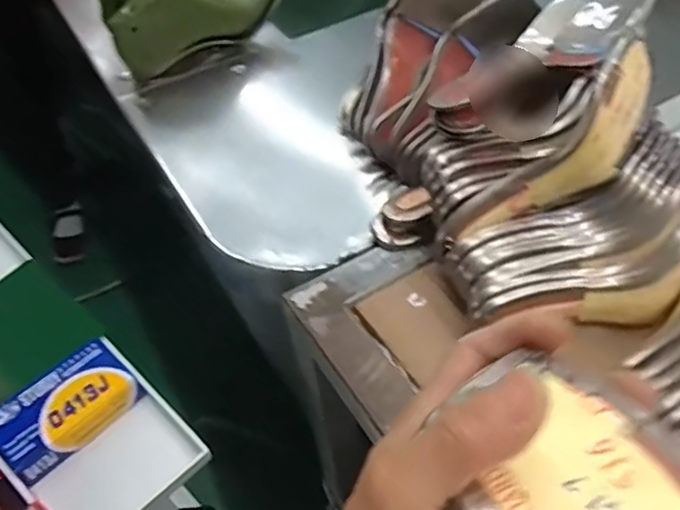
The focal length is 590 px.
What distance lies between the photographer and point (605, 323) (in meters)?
0.453

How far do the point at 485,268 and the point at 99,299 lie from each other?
1.203m

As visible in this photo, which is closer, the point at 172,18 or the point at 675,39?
the point at 172,18

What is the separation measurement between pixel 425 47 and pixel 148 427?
0.479m

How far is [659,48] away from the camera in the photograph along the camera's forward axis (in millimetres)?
1065

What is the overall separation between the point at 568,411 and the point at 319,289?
1.061 ft

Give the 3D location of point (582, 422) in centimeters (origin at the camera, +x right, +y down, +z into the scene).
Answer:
(8.5, 5.8, 20.2)

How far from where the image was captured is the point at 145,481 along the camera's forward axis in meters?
0.549

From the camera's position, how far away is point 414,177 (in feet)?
1.883

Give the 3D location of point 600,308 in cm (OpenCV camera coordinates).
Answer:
(19.8, 4.1, 44.2)

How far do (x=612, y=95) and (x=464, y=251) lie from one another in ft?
0.515

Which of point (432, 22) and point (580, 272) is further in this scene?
point (432, 22)

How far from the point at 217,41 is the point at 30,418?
1.736 ft

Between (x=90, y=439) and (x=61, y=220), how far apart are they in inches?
44.47

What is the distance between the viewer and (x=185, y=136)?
808 mm

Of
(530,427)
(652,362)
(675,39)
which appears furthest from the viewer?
(675,39)

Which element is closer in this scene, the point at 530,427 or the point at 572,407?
the point at 530,427

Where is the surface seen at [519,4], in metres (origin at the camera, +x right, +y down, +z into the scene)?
(0.185, -0.257, 0.609)

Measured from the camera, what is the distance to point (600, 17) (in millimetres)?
553

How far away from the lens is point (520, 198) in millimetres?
471

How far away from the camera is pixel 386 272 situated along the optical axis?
0.519 metres

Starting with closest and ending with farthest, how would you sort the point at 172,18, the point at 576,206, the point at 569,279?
the point at 569,279 → the point at 576,206 → the point at 172,18

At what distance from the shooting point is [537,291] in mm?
436
